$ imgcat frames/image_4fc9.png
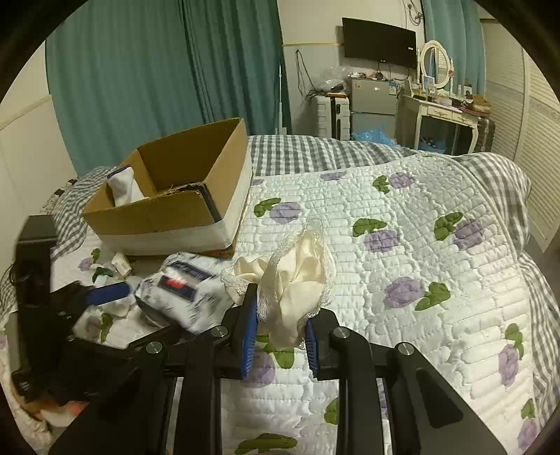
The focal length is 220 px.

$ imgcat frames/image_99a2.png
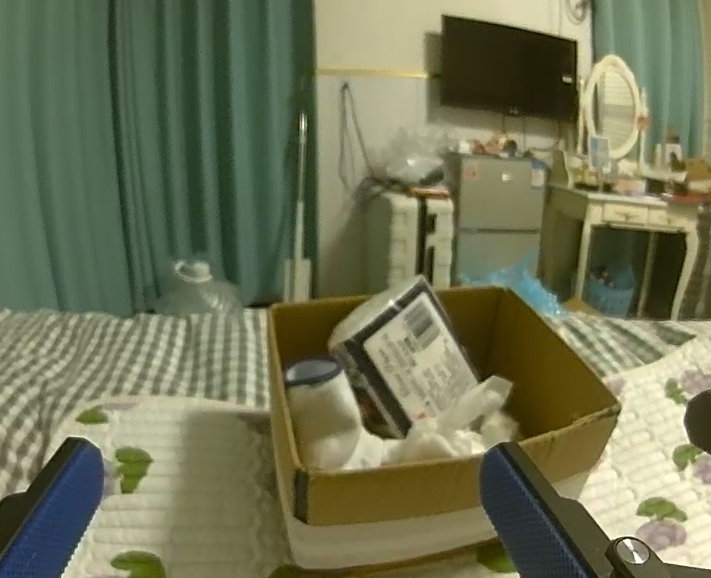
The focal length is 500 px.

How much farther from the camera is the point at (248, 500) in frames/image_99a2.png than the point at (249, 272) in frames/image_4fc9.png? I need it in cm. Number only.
20.6

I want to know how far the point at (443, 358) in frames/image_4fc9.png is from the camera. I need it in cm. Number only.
10.6

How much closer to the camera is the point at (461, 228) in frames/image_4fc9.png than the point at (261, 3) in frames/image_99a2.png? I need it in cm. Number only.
175.4

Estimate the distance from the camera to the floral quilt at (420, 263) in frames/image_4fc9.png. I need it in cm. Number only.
20.3

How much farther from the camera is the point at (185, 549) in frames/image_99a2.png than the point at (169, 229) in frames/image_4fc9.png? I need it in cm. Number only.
7.4

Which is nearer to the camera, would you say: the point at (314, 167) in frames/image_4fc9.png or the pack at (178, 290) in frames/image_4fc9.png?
pack at (178, 290) in frames/image_4fc9.png

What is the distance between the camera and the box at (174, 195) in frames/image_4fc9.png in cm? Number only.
18.7

